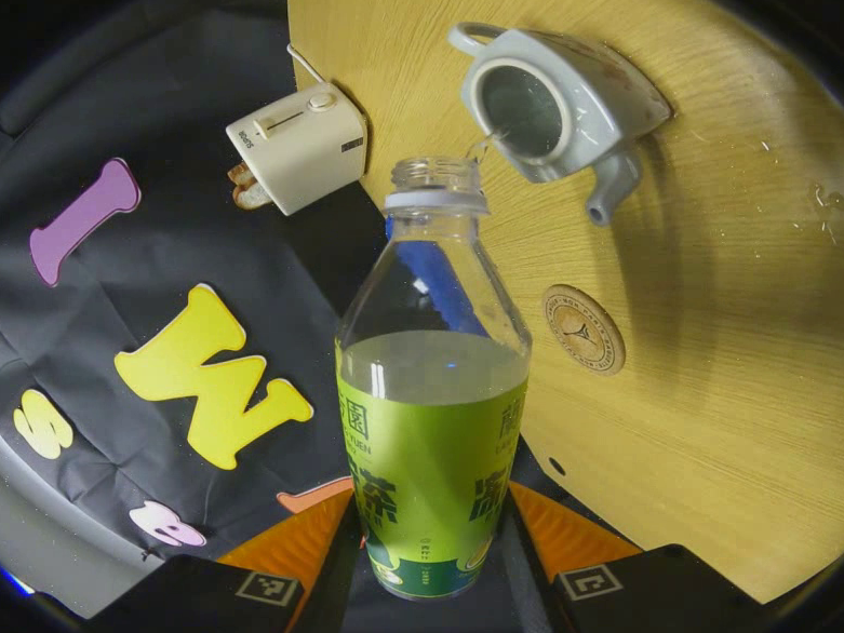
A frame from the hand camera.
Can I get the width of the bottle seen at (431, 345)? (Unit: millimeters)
51 mm.

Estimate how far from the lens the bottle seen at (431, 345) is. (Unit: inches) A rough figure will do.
3 in.

